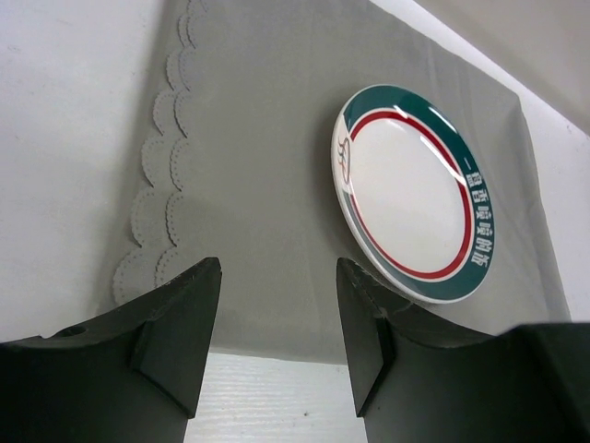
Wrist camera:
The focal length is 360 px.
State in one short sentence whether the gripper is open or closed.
The gripper is open.
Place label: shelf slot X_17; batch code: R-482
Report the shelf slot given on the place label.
X_17
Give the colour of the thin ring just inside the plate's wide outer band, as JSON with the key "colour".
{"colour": "red"}
distance camera the placemat near 258,138
Report lengths in centimetres.
Approx. 25.8 cm.
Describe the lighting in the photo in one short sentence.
The scene is lit fairly evenly, with soft shadows.
Distance of the surface at 348,396 from the lens (centimetres)?
Approx. 25.1 cm.
What's the camera's distance to the surface at 228,83 (centimetres)?
Approx. 25.7 cm.
